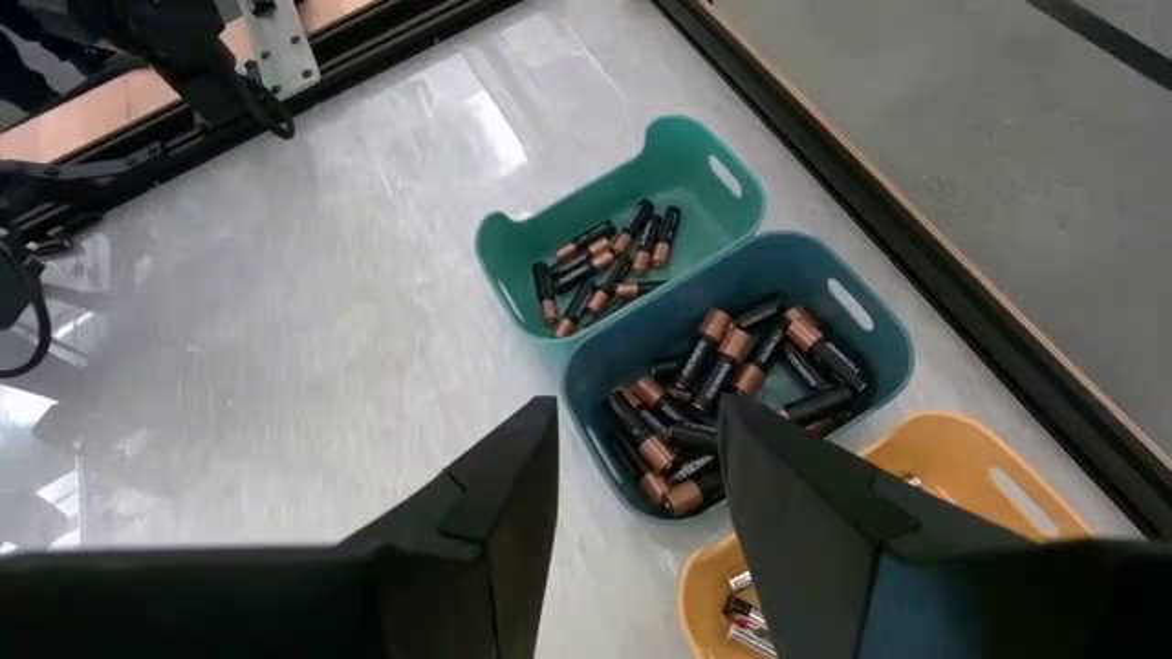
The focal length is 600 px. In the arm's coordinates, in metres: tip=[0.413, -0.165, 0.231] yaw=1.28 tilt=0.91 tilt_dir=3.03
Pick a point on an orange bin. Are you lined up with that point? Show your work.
Orange bin: pixel (962, 460)
Going straight down, the gripper lands at: (697, 567)
Gap right in the image ≈ 0.121 m
Gap up in the image ≈ 0.043 m
Image right, in the arm's axes = (cos(yaw), sin(yaw)) = (cos(1.28), sin(1.28)) = (0.287, 0.958)
Image up, in the arm's axes = (-sin(yaw), cos(yaw)) = (-0.958, 0.287)
Move = gap right × image right + gap up × image up = 0.121 × (0.287, 0.958) + 0.043 × (-0.958, 0.287) = (-0.006, 0.128) m
Goal = tip + move = (0.413, -0.165) + (-0.006, 0.128) = (0.407, -0.037) m
Distance to move = √((-0.006)² + 0.128²) = 0.128 m
Lined up (within 0.02 m)? 0.128 ≥ 0.02, so no
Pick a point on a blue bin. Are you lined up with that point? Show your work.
Blue bin: pixel (735, 374)
Going straight down, the gripper lands at: (697, 567)
Gap right in the image ≈ 0.028 m
Gap up in the image ≈ 0.100 m
Image right, in the arm's axes = (cos(yaw), sin(yaw)) = (cos(1.28), sin(1.28)) = (0.287, 0.958)
Image up, in the arm's axes = (-sin(yaw), cos(yaw)) = (-0.958, 0.287)
Move = gap right × image right + gap up × image up = 0.028 × (0.287, 0.958) + 0.100 × (-0.958, 0.287) = (-0.088, 0.056) m
Goal = tip + move = (0.413, -0.165) + (-0.088, 0.056) = (0.325, -0.109) m
Distance to move = √((-0.088)² + 0.056²) = 0.104 m
Lined up (within 0.02 m)? 0.104 ≥ 0.02, so no
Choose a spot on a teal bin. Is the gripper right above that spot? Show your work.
Teal bin: pixel (623, 231)
Going straight down, the gripper lands at: (697, 567)
Gap right in the image ≈ -0.030 m
Gap up in the image ≈ 0.209 m
Image right, in the arm's axes = (cos(yaw), sin(yaw)) = (cos(1.28), sin(1.28)) = (0.287, 0.958)
Image up, in the arm's axes = (-sin(yaw), cos(yaw)) = (-0.958, 0.287)
Move = gap right × image right + gap up × image up = -0.030 × (0.287, 0.958) + 0.209 × (-0.958, 0.287) = (-0.209, 0.031) m
Goal = tip + move = (0.413, -0.165) + (-0.209, 0.031) = (0.204, -0.134) m
Distance to move = √((-0.209)² + 0.031²) = 0.211 m
Lined up (within 0.02 m)? 0.211 ≥ 0.02, so no
